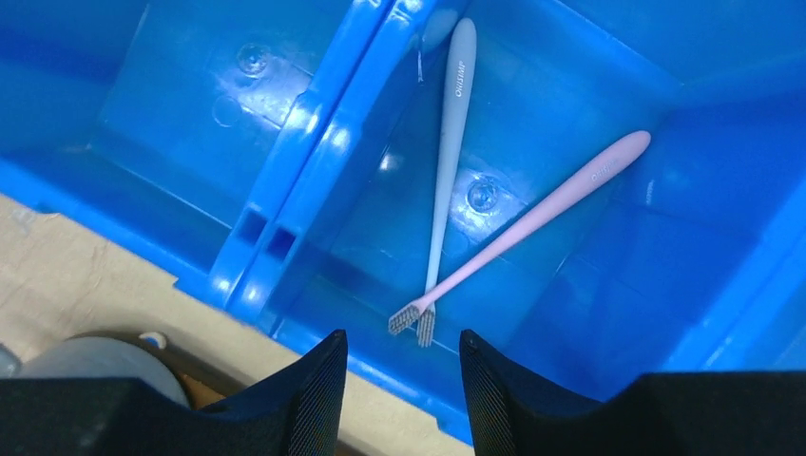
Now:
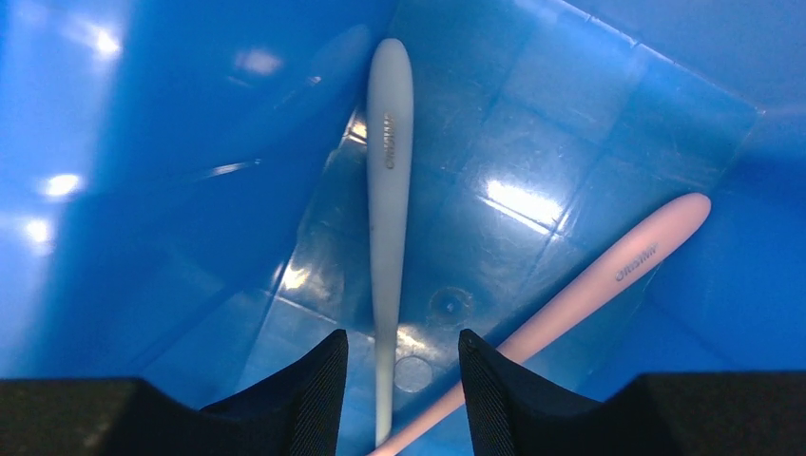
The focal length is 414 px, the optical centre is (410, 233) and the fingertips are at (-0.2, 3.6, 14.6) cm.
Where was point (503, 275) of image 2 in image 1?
[520, 175]
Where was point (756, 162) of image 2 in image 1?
[678, 113]
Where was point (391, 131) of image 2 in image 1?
[462, 72]
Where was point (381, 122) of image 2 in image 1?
[457, 66]
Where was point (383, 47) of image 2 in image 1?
[462, 23]
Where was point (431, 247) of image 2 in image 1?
[475, 152]
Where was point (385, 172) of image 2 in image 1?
[455, 98]
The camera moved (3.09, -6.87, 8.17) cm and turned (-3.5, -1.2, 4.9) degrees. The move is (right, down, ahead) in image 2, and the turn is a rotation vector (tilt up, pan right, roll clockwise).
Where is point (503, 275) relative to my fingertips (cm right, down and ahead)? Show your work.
In image 1: (520, 175)
Lens distortion: small
Without the rotation = (520, 175) rotated by (3.5, 1.2, -4.9) degrees = (524, 139)
Parallax in y = 139 - 275 = -136 px
Pixels from centre = 139 - 233 = -94 px
Depth = (focal length * move down - pixels from centre * move ahead) / parallax = (414 * (-6.87) - (-94) * 8.17) / (-136) = (-2844.18 - (-767.98)) / (-136) = -2076.2 / (-136) = 15.3 cm
Right of the camera = (x - centre x) * depth / focal length = (503 - 410) * 15.3 / 414 = 3.4 cm
Down from the camera = (y - centre y) * depth / focal length = (275 - 233) * 15.3 / 414 = 1.6 cm
From the fingertips = (right, down, depth) - fingertips = (3.4, 1.6, 15.3) - (-0.2, 3.6, 14.6) = (3.6, -2.0, 0.7) cm
If I closed now, would that point be between the fingertips? no
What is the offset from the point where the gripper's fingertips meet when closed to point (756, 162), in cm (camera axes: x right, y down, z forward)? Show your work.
In image 1: (678, 113)
Lens distortion: small
Without the rotation = (678, 113) rotated by (3.5, 1.2, -4.9) degrees = (684, 59)
Parallax in y = 59 - 162 = -103 px
Pixels from centre = 59 - 233 = -174 px
Depth = (focal length * move down - pixels from centre * move ahead) / parallax = (414 * (-6.87) - (-174) * 8.17) / (-103) = (-2844.18 - (-1421.58)) / (-103) = -1422.6 / (-103) = 13.8 cm
Right of the camera ~ 11.7 cm
Down from the camera ~ -2.4 cm
From the fingertips = (right, down, depth) - fingertips = (11.7, -2.4, 13.8) - (-0.2, 3.6, 14.6) = (11.9, -6.0, -0.8) cm
If I closed now, would that point be between the fingertips? no
